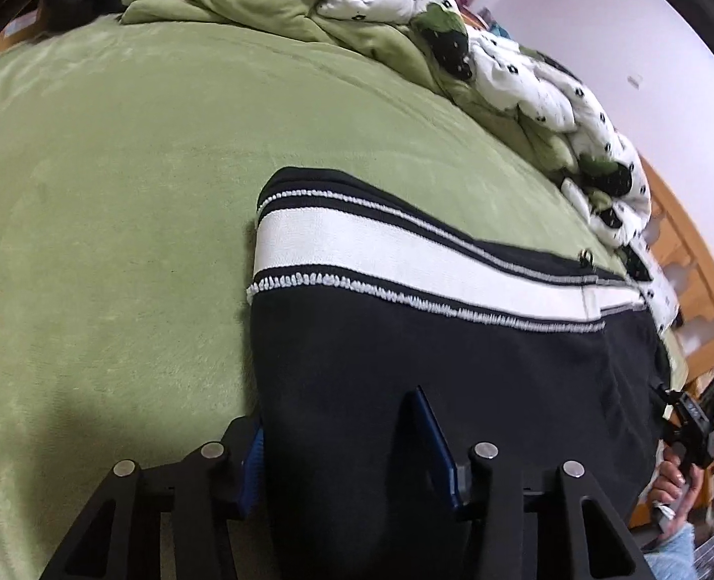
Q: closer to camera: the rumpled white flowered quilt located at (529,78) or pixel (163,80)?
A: Pixel (163,80), I think.
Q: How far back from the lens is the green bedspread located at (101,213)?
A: Close to 11.4 centimeters.
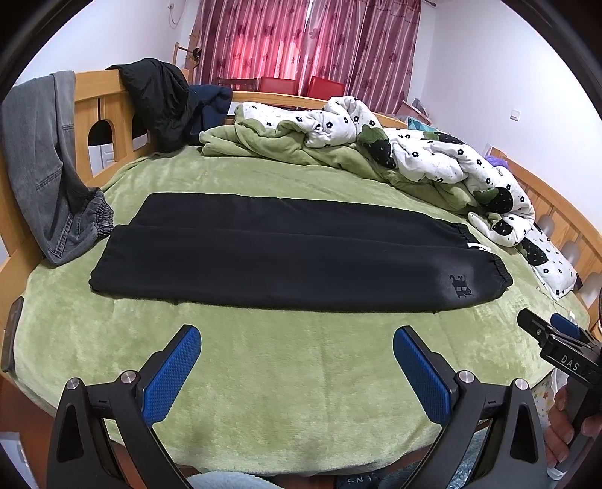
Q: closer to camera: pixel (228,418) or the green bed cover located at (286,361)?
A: Pixel (228,418), I think.
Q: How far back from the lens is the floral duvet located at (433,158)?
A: Close to 67.3 centimeters.
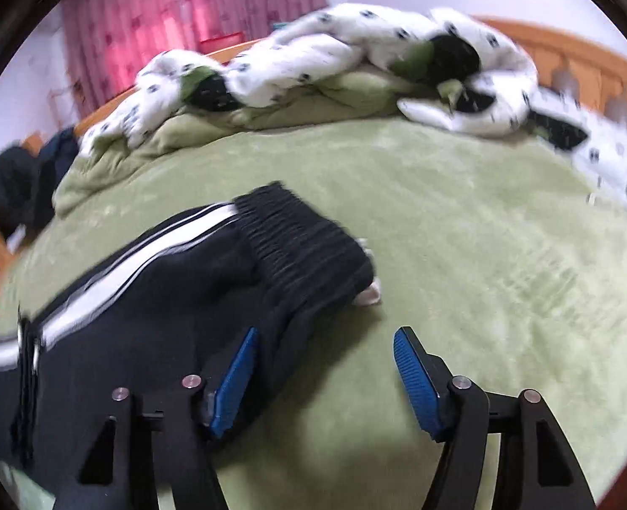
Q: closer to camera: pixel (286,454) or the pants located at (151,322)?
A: Pixel (286,454), I think.
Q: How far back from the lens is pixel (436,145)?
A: Close to 37.2 centimeters.
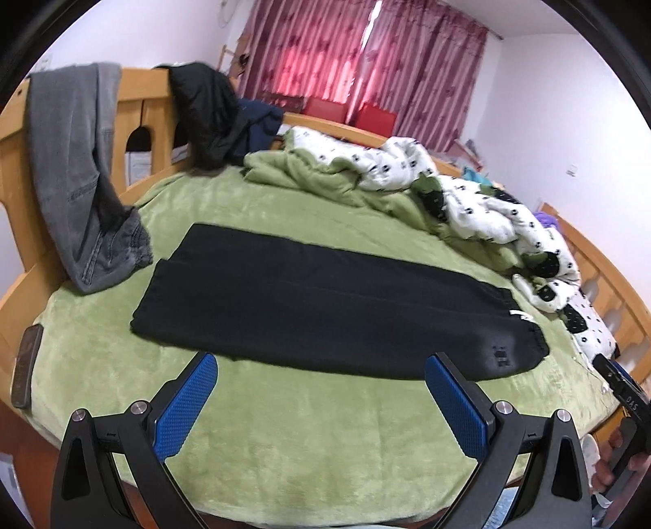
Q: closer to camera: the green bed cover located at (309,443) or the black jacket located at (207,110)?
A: The green bed cover, I think.
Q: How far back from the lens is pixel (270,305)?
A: Close to 37.1 centimeters.
